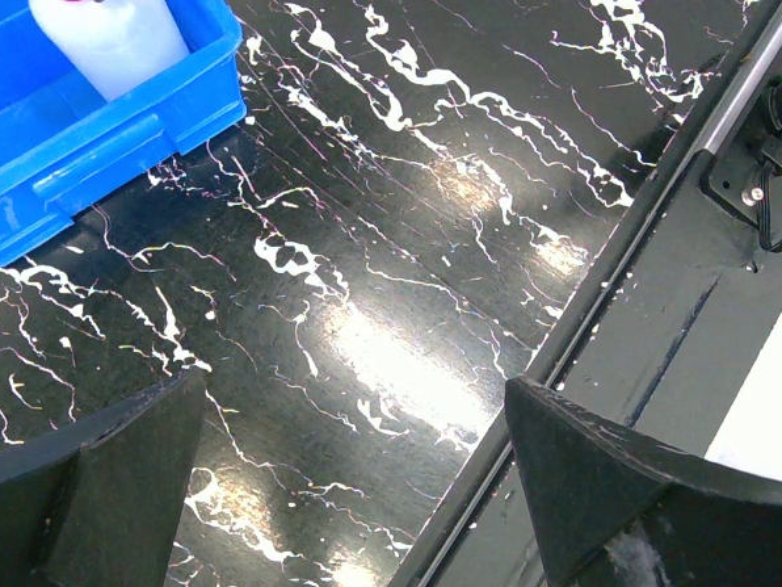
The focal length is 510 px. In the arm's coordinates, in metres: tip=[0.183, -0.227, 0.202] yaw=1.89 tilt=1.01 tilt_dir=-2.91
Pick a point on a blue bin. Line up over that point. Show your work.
Blue bin: pixel (16, 191)
Where the gripper would land: (319, 388)
Error right in the picture: about -0.161 m
Error up in the picture: about 0.097 m
Picture right, in the arm's axes = (cos(yaw), sin(yaw)) = (cos(1.89), sin(1.89)) = (-0.314, 0.949)
Picture up, in the arm's axes = (-sin(yaw), cos(yaw)) = (-0.949, -0.314)
Move = error right * picture right + error up * picture up = -0.161 * (-0.314, 0.949) + 0.097 * (-0.949, -0.314) = (-0.041, -0.183) m
New position = tip + move = (0.183, -0.227) + (-0.041, -0.183) = (0.142, -0.410) m
Distance to move = sqrt((-0.041)^2 + (-0.183)^2) = 0.188 m
Lined up to begin with (within 0.02 m)? 0.188 >= 0.02, so no
